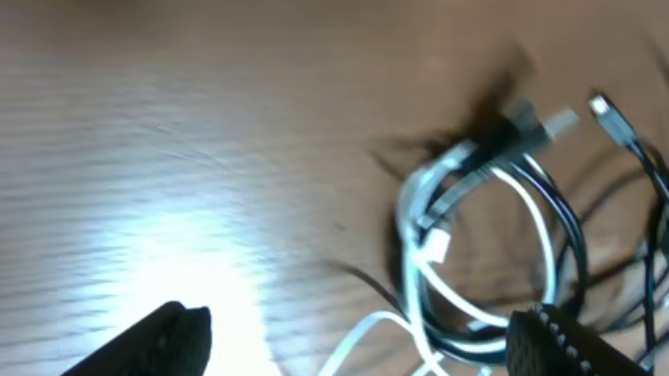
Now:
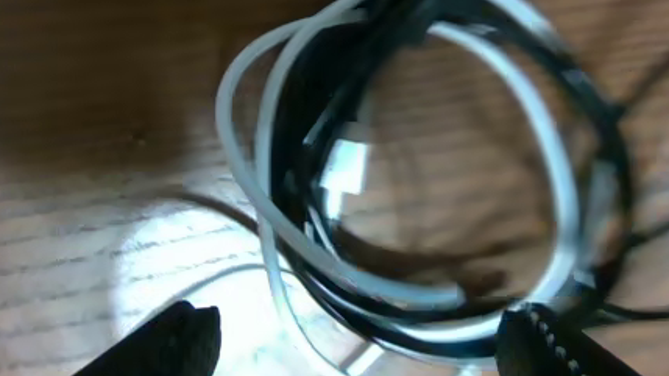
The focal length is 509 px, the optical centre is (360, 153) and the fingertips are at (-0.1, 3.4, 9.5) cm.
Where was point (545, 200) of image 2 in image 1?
[537, 268]
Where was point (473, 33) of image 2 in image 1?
[508, 177]
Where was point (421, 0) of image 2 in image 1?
[492, 160]
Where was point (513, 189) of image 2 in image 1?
[519, 263]
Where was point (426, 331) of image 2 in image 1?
[469, 346]
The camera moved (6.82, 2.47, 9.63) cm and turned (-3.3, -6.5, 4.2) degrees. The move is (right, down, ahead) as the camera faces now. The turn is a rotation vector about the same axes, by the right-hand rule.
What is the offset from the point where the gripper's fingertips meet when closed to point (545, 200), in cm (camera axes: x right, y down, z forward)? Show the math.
Same point in image 1: (537, 268)
Lens distortion: small
Corrected for the turn = (537, 268) rotated by (3.3, 6.5, -4.2) degrees = (610, 226)
Parallax in x = 610 − 545 = 65 px
Pixels from centre = 610 − 360 = 250 px
Depth = (focal length × move right − pixels from centre × move ahead) / parallax = (509 × 6.82 − 250 × 9.63) / 65 = (3471.38 − 2407.5) / 65 = 1063.88 / 65 = 16.4 cm
Right of the camera = (x − centre x) × depth / focal length = (545 − 360) × 16.4 / 509 = 6.0 cm
Down from the camera = (y − centre y) × depth / focal length = (200 − 153) × 16.4 / 509 = 1.5 cm
From the fingertips = (right, down, depth) − fingertips = (6.0, 1.5, 16.4) − (-0.1, 3.4, 9.5) = (6.1, -1.9, 6.9) cm
If I closed now, would that point be between the fingertips? no
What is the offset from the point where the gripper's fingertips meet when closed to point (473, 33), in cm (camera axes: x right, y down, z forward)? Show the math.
Same point in image 1: (508, 177)
Lens distortion: small
Corrected for the turn = (508, 177) rotated by (3.3, 6.5, -4.2) degrees = (573, 135)
Parallax in y = 135 − 33 = 102 px
Pixels from centre = 135 − 153 = -18 px
Depth = (focal length × move down − pixels from centre × move ahead) / parallax = (509 × 2.47 − (-18) × 9.63) / 102 = (1257.23 − (-173.34)) / 102 = 1430.57 / 102 = 14.0 cm
Right of the camera = (x − centre x) × depth / focal length = (473 − 360) × 14.0 / 509 = 3.1 cm
Down from the camera = (y − centre y) × depth / focal length = (33 − 153) × 14.0 / 509 = -3.3 cm
From the fingertips = (right, down, depth) − fingertips = (3.1, -3.3, 14.0) − (-0.1, 3.4, 9.5) = (3.2, -6.7, 4.5) cm
If I closed now, would that point be between the fingertips? no
